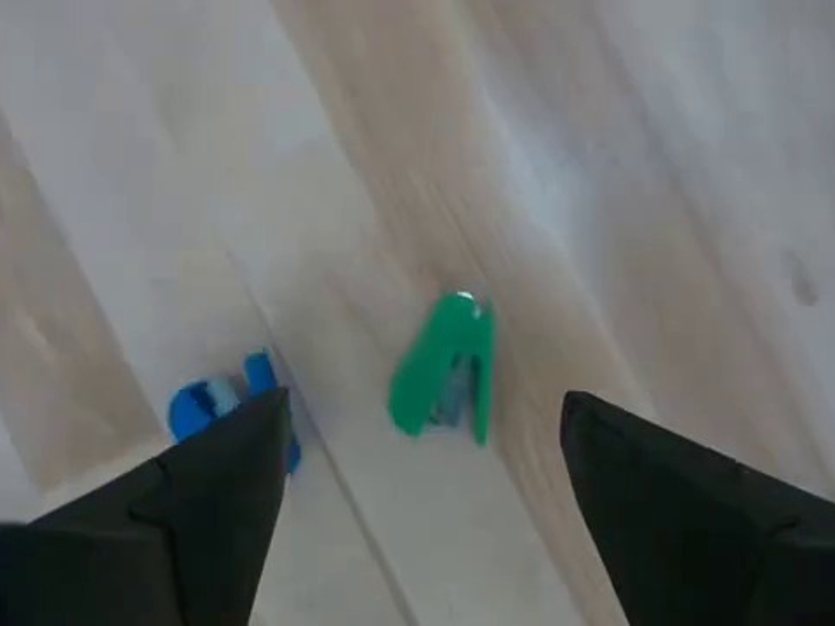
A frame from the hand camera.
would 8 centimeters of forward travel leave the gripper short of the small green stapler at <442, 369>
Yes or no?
no
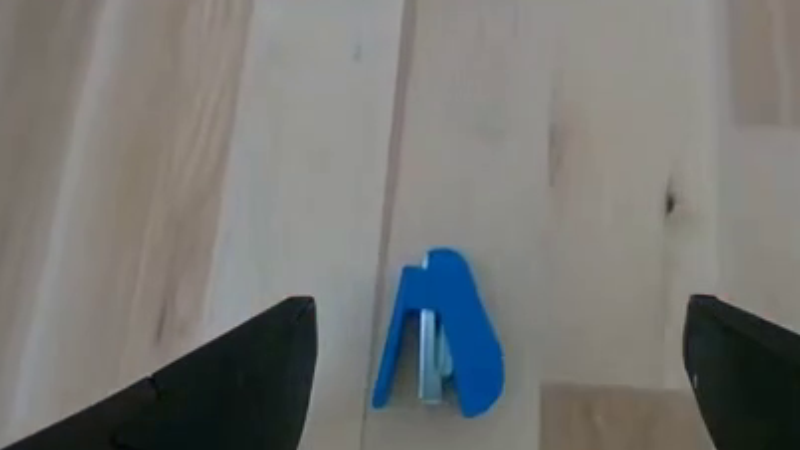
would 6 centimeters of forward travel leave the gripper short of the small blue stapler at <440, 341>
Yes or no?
no
